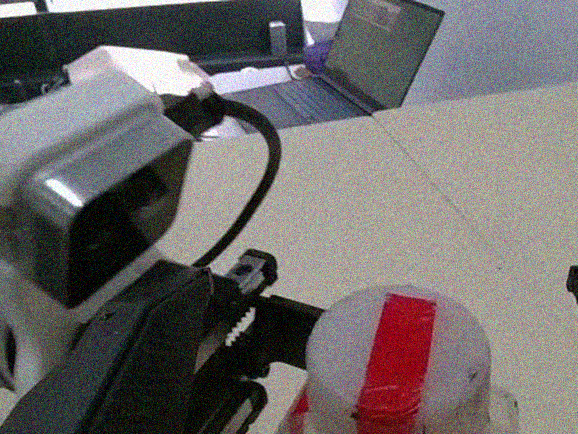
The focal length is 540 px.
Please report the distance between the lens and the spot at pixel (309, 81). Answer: approx. 1090 mm
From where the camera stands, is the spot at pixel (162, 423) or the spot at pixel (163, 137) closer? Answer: the spot at pixel (162, 423)
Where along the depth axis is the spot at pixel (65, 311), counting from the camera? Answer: approx. 152 mm
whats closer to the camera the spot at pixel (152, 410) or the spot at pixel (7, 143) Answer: the spot at pixel (152, 410)
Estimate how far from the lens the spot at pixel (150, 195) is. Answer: approx. 132 mm
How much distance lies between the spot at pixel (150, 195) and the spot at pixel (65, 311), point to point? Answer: approx. 47 mm
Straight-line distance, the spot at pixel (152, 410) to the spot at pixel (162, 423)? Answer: approx. 4 mm
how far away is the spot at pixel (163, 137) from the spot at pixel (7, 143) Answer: approx. 33 mm
